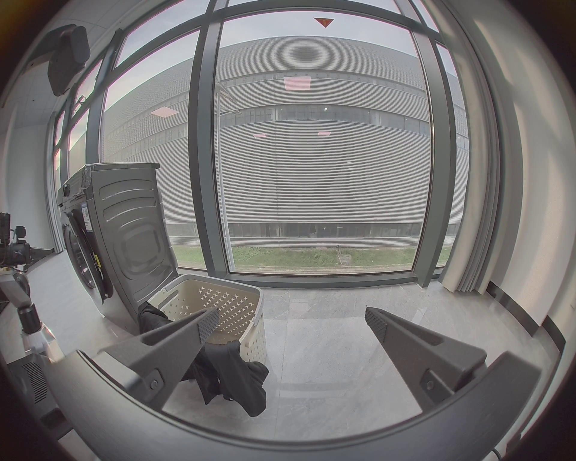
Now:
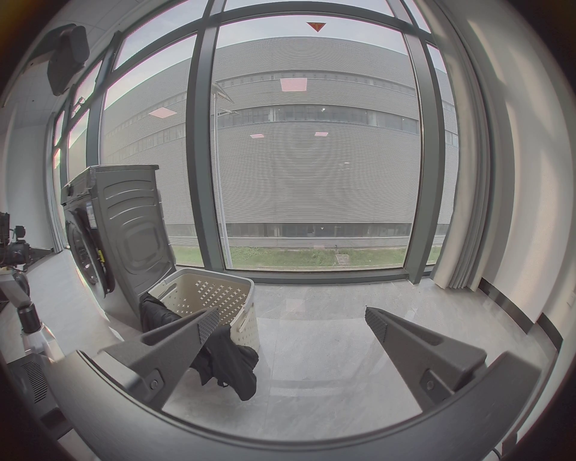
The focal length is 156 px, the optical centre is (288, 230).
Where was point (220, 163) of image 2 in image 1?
[223, 161]
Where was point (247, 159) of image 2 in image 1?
[252, 158]
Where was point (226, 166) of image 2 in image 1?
[229, 164]
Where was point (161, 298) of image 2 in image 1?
[161, 307]
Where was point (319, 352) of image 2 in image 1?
[329, 361]
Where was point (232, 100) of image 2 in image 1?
[235, 100]
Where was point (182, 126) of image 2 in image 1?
[184, 125]
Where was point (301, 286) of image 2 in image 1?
[308, 290]
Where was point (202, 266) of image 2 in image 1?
[204, 268]
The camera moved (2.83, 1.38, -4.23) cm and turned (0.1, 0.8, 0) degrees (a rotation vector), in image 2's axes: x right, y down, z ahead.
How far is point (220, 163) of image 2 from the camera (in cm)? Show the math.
In image 1: (223, 161)
Lens distortion: too large to triangulate
Depth ≈ 89.3 cm
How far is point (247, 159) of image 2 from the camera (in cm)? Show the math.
In image 1: (252, 158)
Lens distortion: small
Without the rotation = (252, 158) rotated by (-0.1, -0.8, 0) degrees = (250, 158)
Disparity in x = 250 - 247 = 3 px, too small to triangulate
Depth ≈ 88.0 cm
